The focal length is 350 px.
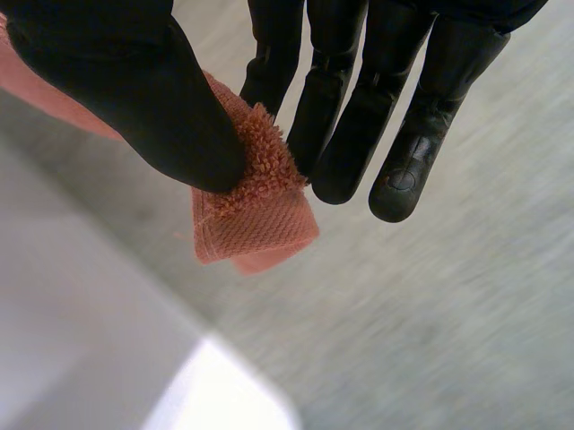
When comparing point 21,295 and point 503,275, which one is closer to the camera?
point 21,295

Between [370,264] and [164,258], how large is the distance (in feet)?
1.153

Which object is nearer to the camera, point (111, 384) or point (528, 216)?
point (111, 384)

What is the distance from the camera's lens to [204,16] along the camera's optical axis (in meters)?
0.565

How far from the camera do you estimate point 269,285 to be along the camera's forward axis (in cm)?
60.5

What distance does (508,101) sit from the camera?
1.850 ft

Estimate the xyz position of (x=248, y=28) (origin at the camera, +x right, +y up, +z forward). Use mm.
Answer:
(-56, 297, 567)

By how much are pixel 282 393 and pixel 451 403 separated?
29.7cm

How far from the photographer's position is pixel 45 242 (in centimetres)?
52.8

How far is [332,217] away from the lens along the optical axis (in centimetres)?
59.0

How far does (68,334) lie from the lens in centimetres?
43.4

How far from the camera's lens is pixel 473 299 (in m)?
0.596

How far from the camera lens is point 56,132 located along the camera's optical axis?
0.591 m

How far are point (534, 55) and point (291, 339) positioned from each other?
0.610m

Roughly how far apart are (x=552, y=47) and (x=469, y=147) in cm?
19.9

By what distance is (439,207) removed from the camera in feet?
1.914

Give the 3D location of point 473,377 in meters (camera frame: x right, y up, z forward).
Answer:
(0.330, -0.289, 0.610)

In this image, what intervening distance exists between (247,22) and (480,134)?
419 mm

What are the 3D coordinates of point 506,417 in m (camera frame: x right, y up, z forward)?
(0.390, -0.360, 0.614)

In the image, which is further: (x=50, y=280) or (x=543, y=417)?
(x=543, y=417)

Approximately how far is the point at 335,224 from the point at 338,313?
15.4 centimetres
